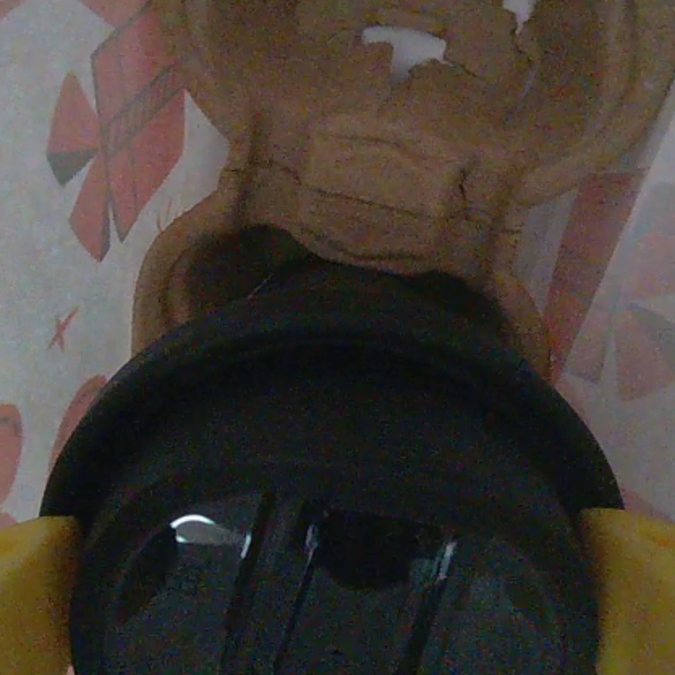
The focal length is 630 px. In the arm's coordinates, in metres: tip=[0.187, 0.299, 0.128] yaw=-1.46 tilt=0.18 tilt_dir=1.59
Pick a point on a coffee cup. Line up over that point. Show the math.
Coffee cup: at (327, 481)
Spot straight below the gripper: (329, 542)
Offset right in the image ≈ 0.003 m
Offset up in the image ≈ 0.024 m
Image right, in the arm's axes = (cos(yaw), sin(yaw)) = (cos(-1.46), sin(-1.46)) = (0.111, -0.994)
Image up, in the arm's axes = (-sin(yaw), cos(yaw)) = (0.994, 0.111)
Move = offset right * image right + offset up * image up = 0.003 * (0.111, -0.994) + 0.024 * (0.994, 0.111) = (0.024, 0.000) m
Goal = tip + move = (0.187, 0.299) + (0.024, 0.000) = (0.211, 0.299) m
Length of the move = sqrt(0.024^2 + 0.000^2) = 0.024 m
Lined up to begin with (within 0.02 m)? 0.024 >= 0.02, so no
